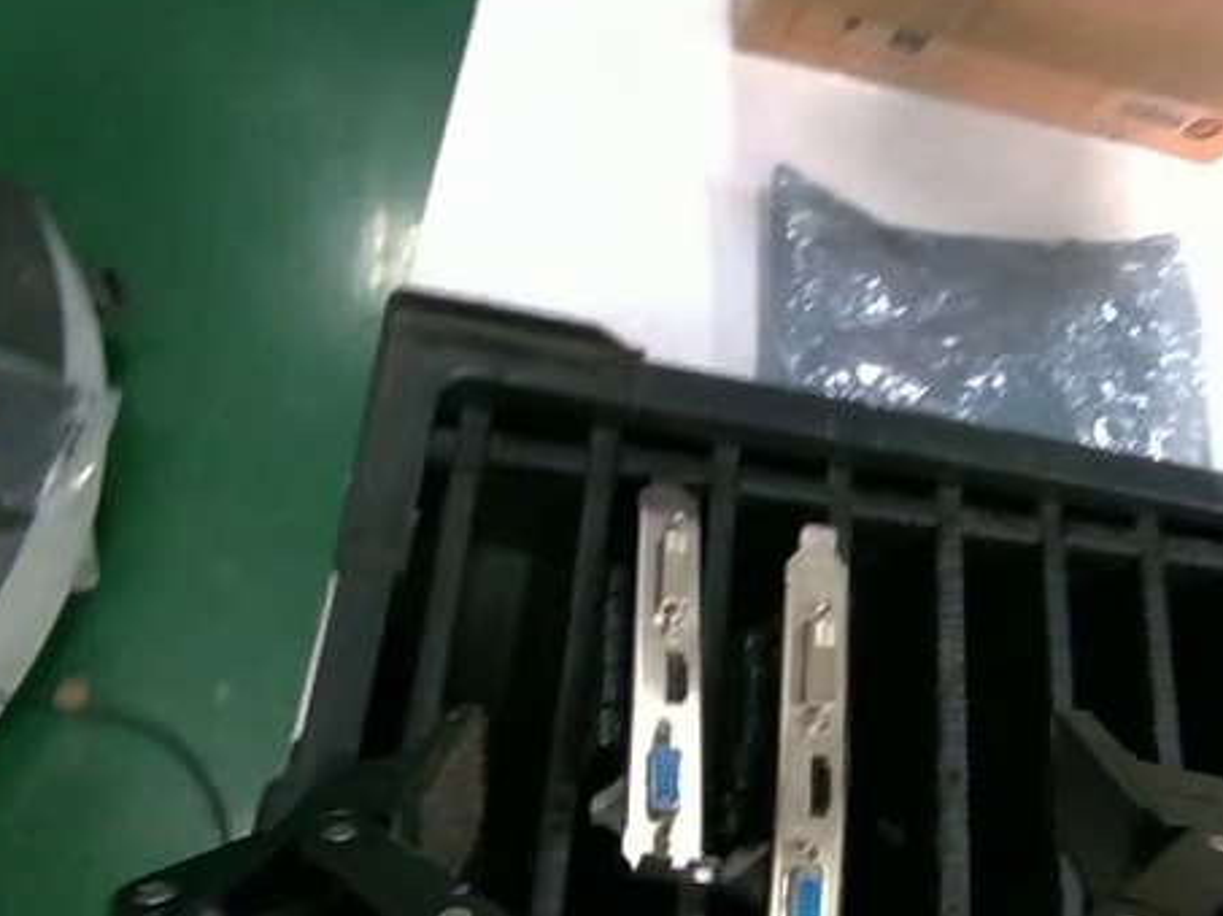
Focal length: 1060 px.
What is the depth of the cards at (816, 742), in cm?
28.1
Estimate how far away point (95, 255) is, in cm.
111.7
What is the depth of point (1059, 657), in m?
0.352
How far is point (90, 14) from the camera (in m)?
1.224
